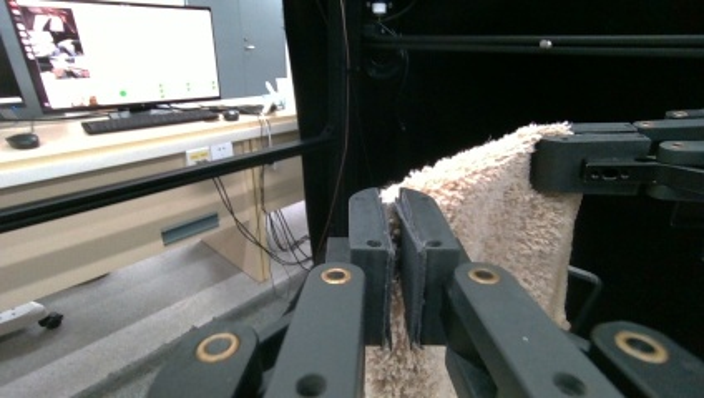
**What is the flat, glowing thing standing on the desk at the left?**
It's a computer monitor that is switched on.

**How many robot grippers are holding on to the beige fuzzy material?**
Two grippers.

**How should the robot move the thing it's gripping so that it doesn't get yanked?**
Move both grippers slowly and together so the fabric isn't pulled too tight between them.

**Work out how far the point at (x=90, y=286) is from the camera's viewpoint. No need to be exact.**
approximately 160 cm

**camera to the keyboard seen at (x=150, y=120) distance pls
No need to be exact.**
approximately 129 cm

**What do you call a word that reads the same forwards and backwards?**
It's called a palindrome, and "level" is an example.

